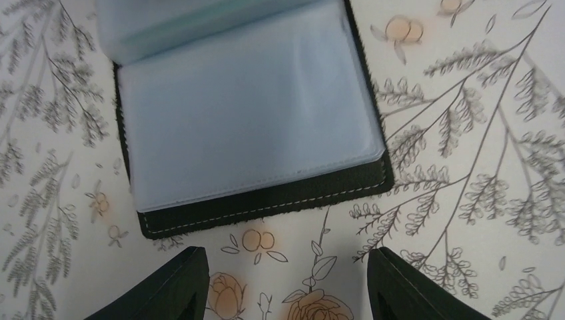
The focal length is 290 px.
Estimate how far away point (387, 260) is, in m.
0.079
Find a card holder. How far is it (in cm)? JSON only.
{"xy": [322, 170], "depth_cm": 10.2}
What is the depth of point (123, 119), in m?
0.120
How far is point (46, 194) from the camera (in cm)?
13.6
